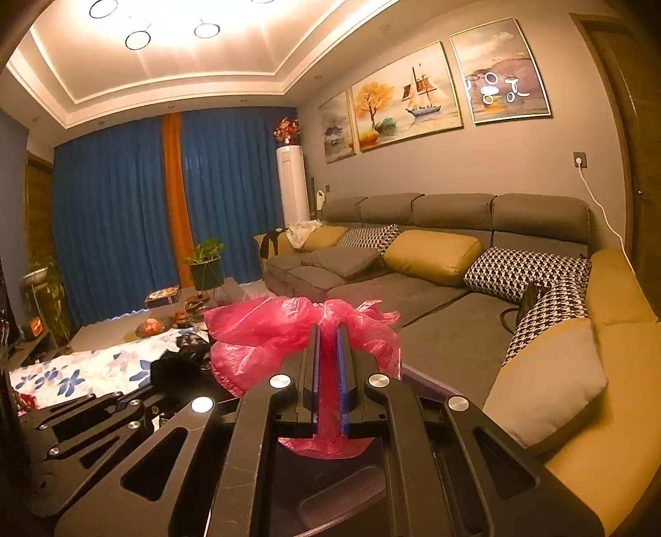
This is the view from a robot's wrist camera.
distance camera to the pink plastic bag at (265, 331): 0.13 meters
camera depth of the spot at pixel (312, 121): 2.92 meters
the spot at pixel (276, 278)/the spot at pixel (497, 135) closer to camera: the spot at pixel (497, 135)
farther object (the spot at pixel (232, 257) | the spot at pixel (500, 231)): the spot at pixel (232, 257)
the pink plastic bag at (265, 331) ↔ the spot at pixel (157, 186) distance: 3.23 meters
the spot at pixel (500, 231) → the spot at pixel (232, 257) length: 2.87 meters
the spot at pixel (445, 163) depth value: 1.61 meters
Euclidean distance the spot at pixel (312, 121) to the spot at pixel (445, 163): 2.04 meters
